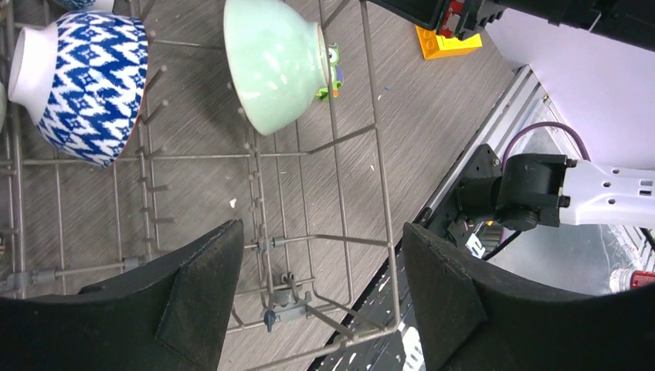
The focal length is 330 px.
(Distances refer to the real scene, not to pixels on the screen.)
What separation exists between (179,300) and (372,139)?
0.384 meters

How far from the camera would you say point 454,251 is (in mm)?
103

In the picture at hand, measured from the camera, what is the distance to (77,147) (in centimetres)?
21.6

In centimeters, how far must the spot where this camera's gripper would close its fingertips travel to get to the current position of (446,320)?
6.9

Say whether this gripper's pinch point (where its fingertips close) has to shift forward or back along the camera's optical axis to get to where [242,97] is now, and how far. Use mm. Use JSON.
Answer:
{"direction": "forward", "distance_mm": 96}

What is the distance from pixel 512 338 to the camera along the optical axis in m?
0.061

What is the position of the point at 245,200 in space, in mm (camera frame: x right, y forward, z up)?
(-89, 362, -14)

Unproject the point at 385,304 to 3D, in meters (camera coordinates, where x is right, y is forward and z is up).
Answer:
(0.074, 0.429, -0.150)

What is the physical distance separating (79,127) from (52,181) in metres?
0.122

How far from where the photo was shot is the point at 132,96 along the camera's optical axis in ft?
0.696

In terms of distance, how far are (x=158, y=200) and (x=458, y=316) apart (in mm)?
311

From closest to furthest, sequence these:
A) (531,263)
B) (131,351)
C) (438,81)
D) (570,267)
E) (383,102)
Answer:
(131,351) < (383,102) < (438,81) < (531,263) < (570,267)

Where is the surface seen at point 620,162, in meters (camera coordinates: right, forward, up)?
(0.561, 0.631, 0.048)

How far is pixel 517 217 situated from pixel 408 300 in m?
0.171

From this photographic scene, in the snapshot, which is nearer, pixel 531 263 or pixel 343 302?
pixel 343 302

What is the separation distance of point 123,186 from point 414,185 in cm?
35.1

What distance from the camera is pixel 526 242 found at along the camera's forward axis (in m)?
0.565

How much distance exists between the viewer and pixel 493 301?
0.068m

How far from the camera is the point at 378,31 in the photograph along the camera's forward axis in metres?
0.465

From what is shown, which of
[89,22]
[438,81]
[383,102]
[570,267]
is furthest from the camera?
[570,267]

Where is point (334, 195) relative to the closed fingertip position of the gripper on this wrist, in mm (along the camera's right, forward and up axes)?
(12, 263, 9)

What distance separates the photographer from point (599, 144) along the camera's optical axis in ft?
2.089

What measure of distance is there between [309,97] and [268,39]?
5.4cm

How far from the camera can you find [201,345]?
0.327 ft

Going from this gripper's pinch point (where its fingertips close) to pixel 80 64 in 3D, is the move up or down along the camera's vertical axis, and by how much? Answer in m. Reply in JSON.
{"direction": "up", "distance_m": 0.093}

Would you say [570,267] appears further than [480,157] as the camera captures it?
Yes

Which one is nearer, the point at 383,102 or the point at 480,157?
the point at 383,102
